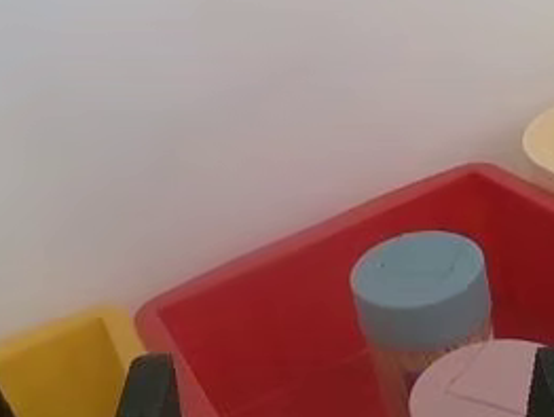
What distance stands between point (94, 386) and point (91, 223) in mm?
73

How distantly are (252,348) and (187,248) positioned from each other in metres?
0.056

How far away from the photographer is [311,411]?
38.4cm

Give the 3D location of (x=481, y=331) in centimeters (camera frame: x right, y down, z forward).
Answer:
(7.6, 4.6, 30.4)

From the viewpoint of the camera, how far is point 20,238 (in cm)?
36.9

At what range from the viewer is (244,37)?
14.87 inches

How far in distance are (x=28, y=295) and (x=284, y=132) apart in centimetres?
13.9

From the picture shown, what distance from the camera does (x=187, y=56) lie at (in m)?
0.369

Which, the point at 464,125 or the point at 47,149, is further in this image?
the point at 464,125

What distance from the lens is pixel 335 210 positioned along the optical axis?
0.425 metres

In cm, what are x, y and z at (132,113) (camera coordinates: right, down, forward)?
(-6.2, -4.0, 36.7)

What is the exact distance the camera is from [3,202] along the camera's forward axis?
0.361 meters

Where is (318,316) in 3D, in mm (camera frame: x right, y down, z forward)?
(20, 52, 400)

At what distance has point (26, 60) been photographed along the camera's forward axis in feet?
1.122

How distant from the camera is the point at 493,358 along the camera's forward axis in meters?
0.253

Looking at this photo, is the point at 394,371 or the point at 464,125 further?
the point at 464,125

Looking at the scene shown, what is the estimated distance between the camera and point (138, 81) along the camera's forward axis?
363mm

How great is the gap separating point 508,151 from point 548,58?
5.3 cm

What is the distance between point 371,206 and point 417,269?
95mm

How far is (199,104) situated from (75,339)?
0.386ft
